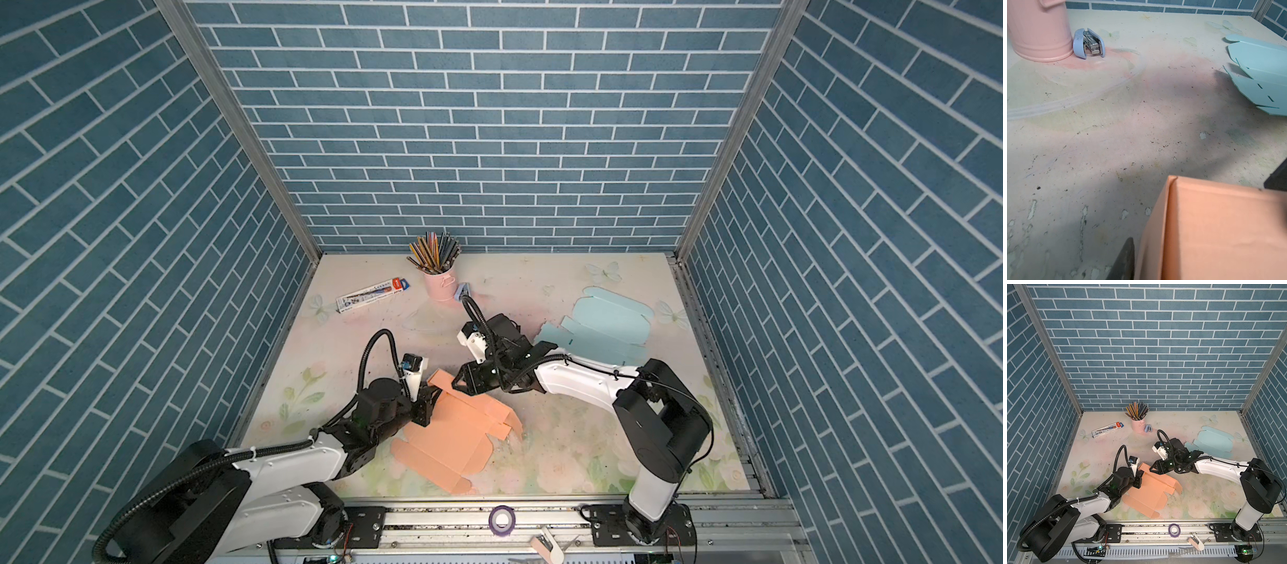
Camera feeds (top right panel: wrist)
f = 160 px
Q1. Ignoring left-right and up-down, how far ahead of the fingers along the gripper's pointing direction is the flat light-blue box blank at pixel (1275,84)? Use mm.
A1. 310 mm

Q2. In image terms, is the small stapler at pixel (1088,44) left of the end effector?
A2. yes

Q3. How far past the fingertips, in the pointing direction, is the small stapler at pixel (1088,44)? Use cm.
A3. 25.8 cm

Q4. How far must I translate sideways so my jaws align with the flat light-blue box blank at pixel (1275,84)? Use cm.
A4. right by 27.5 cm

